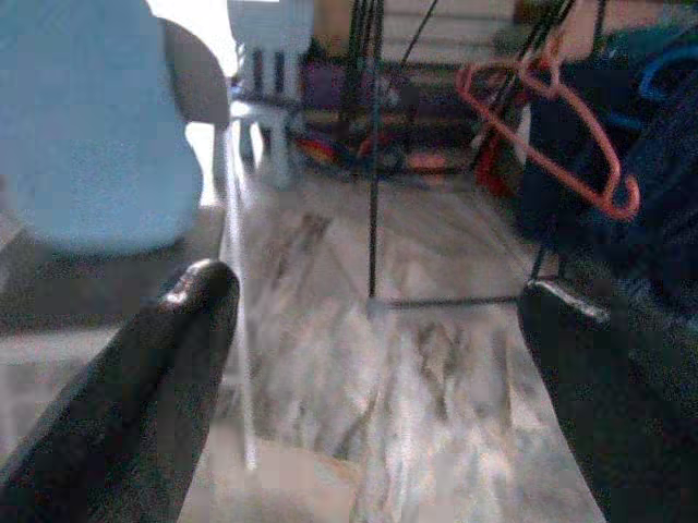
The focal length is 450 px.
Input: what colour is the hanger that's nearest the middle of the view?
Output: it's a pinkish orange.
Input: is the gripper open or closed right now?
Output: the gripper is open.
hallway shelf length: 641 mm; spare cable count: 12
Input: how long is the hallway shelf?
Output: 641 mm
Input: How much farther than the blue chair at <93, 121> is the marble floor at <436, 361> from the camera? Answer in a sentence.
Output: Relative to the blue chair at <93, 121>, the marble floor at <436, 361> is further back by 44.9 cm.
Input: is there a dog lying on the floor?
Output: no, there isn't.
